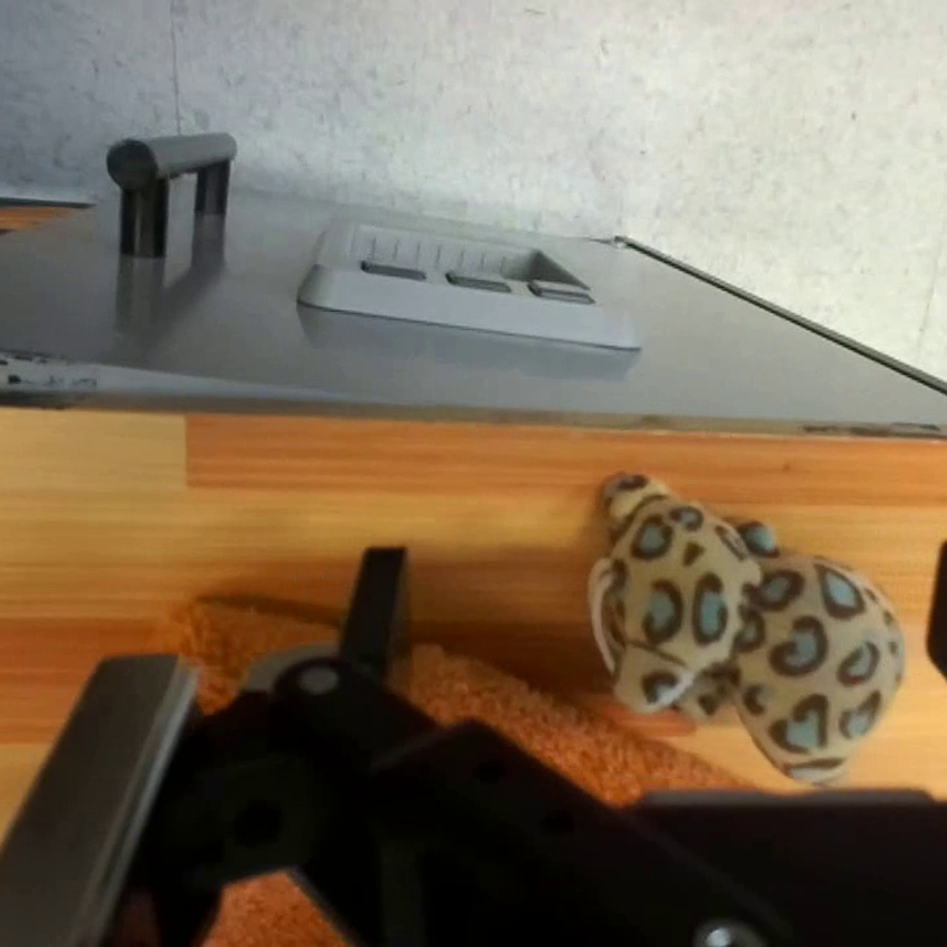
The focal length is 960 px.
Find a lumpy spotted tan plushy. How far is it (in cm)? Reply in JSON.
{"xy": [767, 637], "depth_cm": 18.7}
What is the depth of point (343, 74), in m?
0.703
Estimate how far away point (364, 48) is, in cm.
69.8
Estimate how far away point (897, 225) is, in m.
0.814
